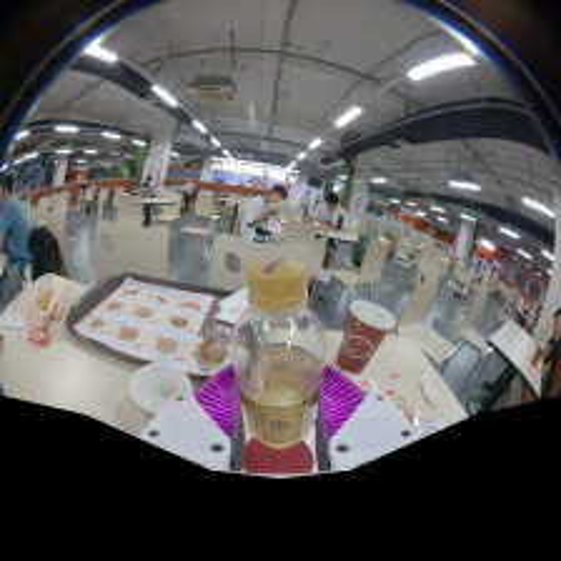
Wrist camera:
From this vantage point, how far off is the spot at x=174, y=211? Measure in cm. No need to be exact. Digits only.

317

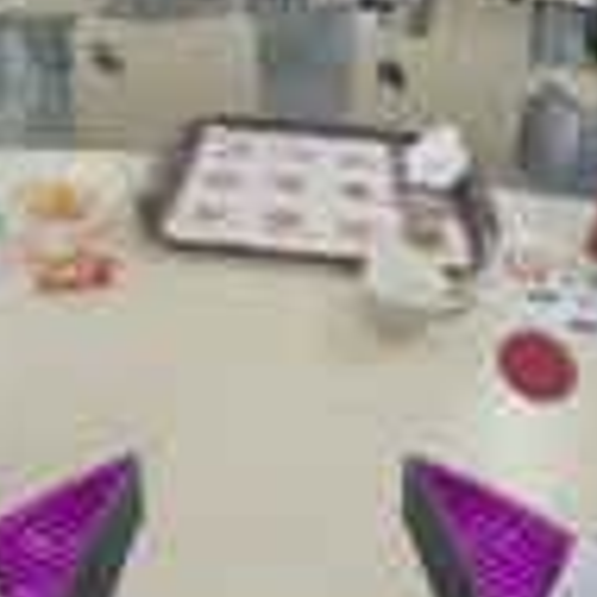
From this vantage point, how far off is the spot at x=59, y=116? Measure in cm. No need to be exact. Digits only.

232

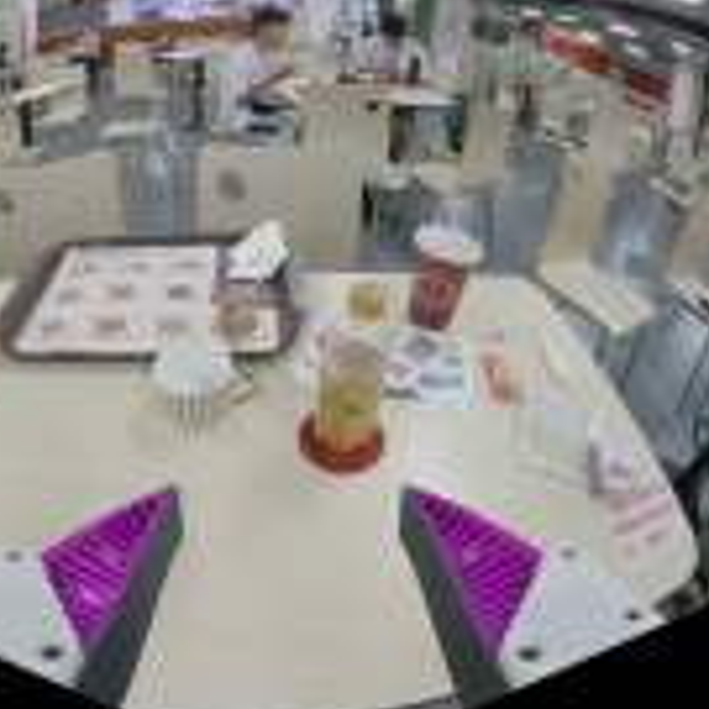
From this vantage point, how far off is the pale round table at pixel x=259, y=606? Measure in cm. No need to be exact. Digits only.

33

